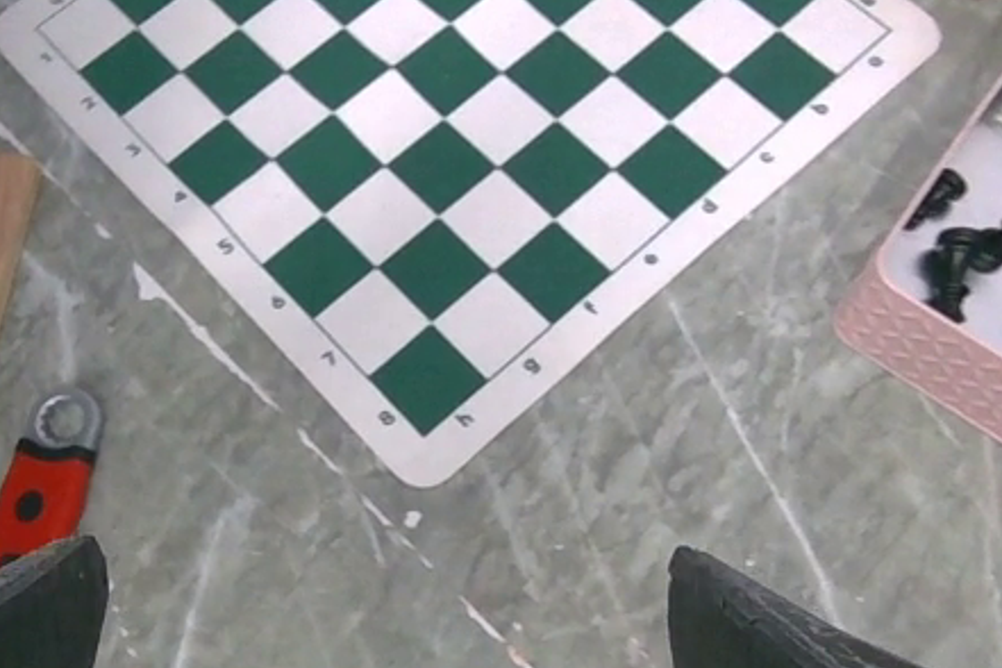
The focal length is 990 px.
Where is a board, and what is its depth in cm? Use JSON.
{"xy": [448, 107], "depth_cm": 46.3}
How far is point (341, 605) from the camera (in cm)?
39.7
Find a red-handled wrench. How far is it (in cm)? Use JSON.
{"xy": [46, 482], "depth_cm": 40.7}
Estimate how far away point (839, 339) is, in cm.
41.8
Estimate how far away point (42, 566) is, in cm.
12.9
